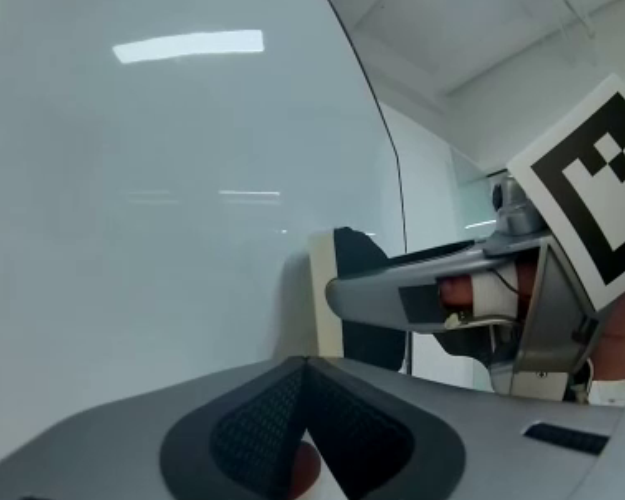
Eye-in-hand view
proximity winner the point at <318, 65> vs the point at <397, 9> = The point at <318, 65>.
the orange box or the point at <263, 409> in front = Orange box not visible.
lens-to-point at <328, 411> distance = 9 centimeters.
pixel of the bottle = Can't see any bottle.
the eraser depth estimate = 16 centimeters.
